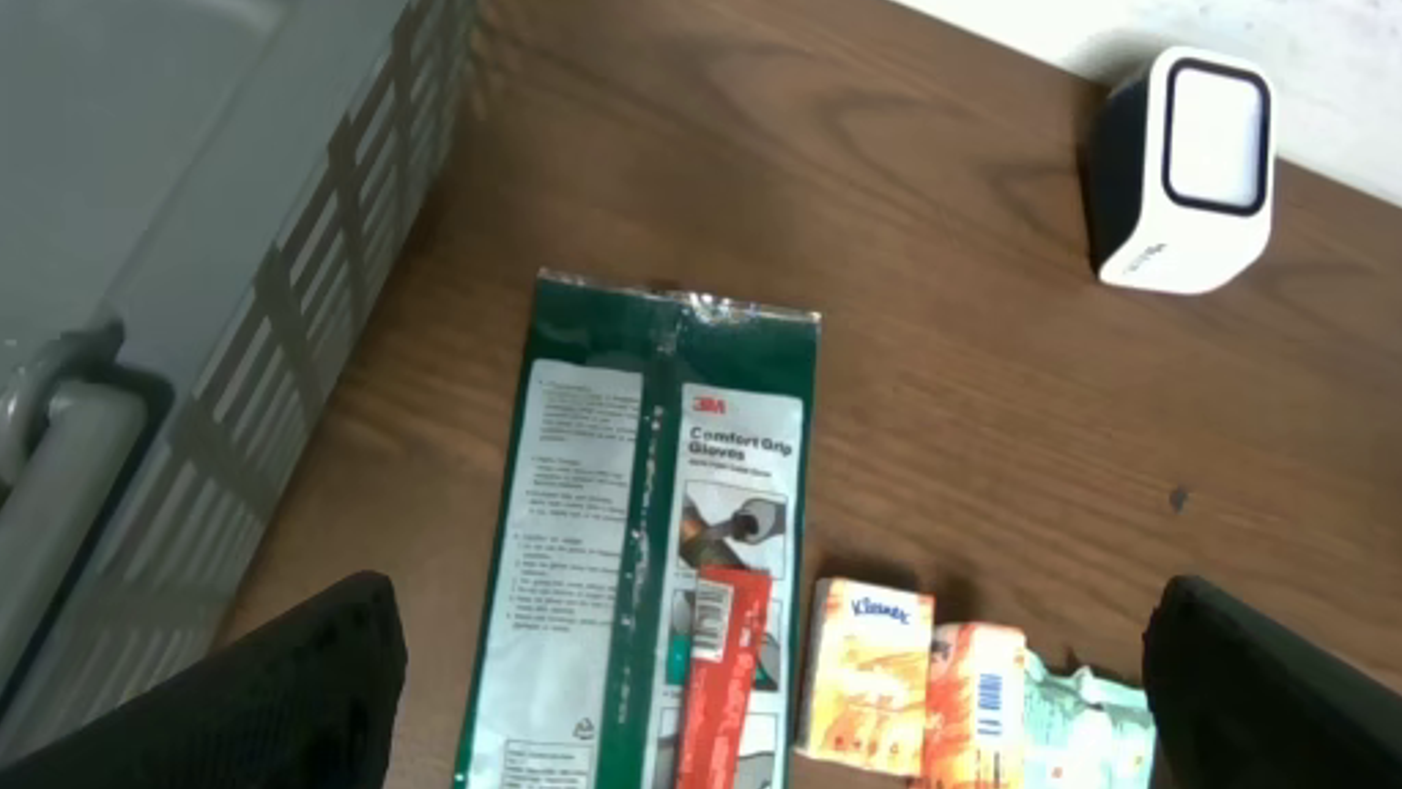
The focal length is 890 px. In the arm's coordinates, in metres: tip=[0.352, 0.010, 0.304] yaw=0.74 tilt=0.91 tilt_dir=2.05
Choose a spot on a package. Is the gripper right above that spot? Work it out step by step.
Package: pixel (666, 379)
Where the gripper would land: (530, 672)
Gap right in the image: about 0.049 m
Gap up in the image: about 0.131 m
Image right, in the arm's axes = (cos(yaw), sin(yaw)) = (cos(0.74), sin(0.74)) = (0.738, 0.674)
Image up, in the arm's axes = (-sin(yaw), cos(yaw)) = (-0.674, 0.738)
Move = gap right * image right + gap up * image up = 0.049 * (0.738, 0.674) + 0.131 * (-0.674, 0.738) = (-0.052, 0.130) m
Target = tip + move = (0.352, 0.010) + (-0.052, 0.130) = (0.300, 0.140) m
Distance to move = sqrt((-0.052)^2 + 0.130^2) = 0.140 m
Lined up (within 0.02 m)? 0.140 >= 0.02, so no
